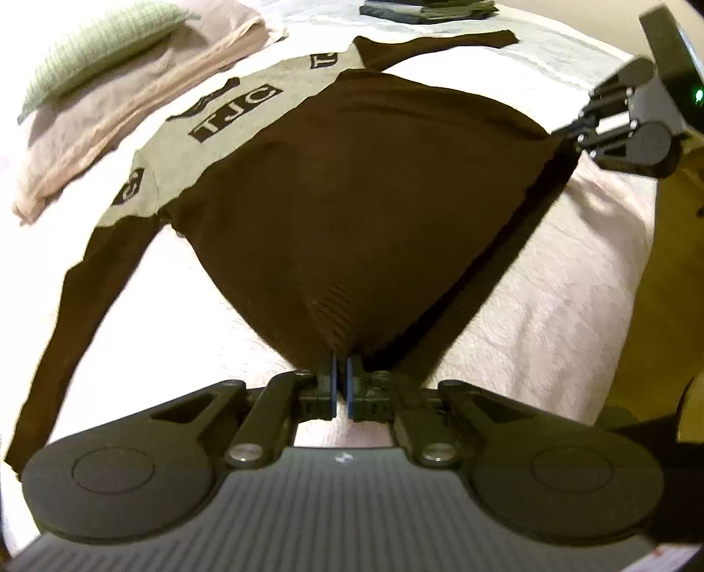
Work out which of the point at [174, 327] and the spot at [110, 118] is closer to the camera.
Of the point at [174, 327] and the spot at [110, 118], nearest the camera position is the point at [174, 327].
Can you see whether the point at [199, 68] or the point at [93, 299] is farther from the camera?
Given the point at [199, 68] and the point at [93, 299], the farther one from the lens is the point at [199, 68].
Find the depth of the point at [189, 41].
The point at [189, 41] appears at a camera distance of 55 cm.
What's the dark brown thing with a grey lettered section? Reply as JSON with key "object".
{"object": "long-sleeved sweater"}
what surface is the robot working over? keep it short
a bed with a whitish cover
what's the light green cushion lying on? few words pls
a pinkish-beige pillow
